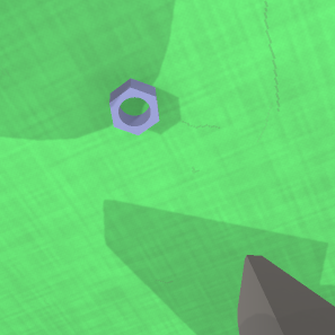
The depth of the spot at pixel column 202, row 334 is 214 millimeters.
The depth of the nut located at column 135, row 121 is 162 millimeters.
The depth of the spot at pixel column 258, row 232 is 190 millimeters.
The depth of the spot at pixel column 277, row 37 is 156 millimeters.
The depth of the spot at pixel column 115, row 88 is 161 millimeters.
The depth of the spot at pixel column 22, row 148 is 169 millimeters.
